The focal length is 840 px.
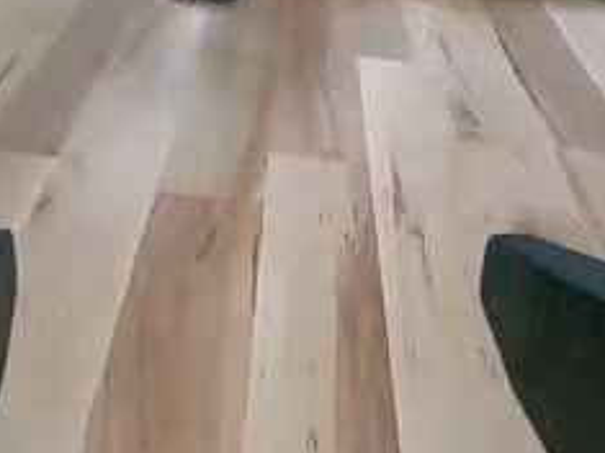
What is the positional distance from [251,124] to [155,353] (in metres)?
0.195

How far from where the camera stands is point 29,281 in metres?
0.350

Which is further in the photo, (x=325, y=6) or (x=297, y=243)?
(x=325, y=6)

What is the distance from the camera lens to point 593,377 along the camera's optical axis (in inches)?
3.93

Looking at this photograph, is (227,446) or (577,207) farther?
(577,207)

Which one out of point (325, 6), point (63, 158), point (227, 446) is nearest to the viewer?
point (227, 446)

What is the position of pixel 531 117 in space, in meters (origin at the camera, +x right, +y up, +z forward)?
(0.145, 0.072, 0.564)

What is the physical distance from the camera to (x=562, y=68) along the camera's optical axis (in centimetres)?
64.1

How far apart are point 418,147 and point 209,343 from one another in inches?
8.43

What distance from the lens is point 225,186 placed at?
43.1 centimetres

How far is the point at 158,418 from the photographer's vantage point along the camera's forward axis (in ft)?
1.022

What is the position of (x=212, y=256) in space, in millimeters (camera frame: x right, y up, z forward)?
(-42, -13, 383)

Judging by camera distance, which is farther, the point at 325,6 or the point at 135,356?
the point at 325,6

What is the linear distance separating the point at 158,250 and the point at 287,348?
7.4 cm

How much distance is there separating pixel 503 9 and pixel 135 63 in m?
0.350

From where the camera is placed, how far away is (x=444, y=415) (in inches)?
13.47

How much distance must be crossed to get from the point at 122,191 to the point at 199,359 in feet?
0.376

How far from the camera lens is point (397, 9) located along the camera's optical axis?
27.00 inches

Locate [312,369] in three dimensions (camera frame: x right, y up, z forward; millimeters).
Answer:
(2, -56, 346)

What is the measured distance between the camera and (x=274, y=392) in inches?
13.09

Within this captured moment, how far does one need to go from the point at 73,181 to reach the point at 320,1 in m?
0.329

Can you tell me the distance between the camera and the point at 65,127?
45.0 cm

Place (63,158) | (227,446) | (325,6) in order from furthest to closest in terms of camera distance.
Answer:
1. (325,6)
2. (63,158)
3. (227,446)
